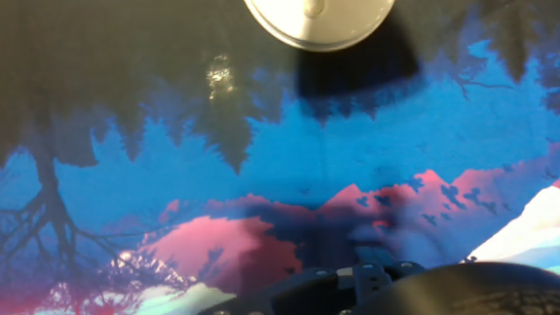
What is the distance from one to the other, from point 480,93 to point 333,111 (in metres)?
0.144

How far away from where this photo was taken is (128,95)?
0.385 m

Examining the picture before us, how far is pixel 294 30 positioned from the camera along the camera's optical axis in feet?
1.220

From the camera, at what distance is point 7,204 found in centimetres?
38.1

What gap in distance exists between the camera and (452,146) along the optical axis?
41.4 centimetres

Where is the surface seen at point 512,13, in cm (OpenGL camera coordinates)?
(22.2, 13.8, -41.4)

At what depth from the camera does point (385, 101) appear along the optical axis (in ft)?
1.333

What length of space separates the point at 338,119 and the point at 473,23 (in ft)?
0.520

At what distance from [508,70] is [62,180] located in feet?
1.372

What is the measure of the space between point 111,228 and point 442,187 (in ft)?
0.998

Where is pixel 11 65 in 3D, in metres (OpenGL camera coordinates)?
(-0.223, 0.076, -0.376)

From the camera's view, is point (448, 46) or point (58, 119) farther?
point (448, 46)

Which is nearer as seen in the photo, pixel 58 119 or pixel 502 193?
pixel 58 119

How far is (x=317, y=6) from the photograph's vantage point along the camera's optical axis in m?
0.366

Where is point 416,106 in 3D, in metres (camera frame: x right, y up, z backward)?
(0.128, 0.048, -0.409)

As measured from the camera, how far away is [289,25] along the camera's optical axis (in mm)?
371

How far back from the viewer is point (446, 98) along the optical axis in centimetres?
41.2

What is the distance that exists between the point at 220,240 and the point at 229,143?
8.7cm

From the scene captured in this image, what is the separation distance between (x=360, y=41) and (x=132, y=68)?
0.203 m

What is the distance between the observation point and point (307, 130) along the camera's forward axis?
401 mm
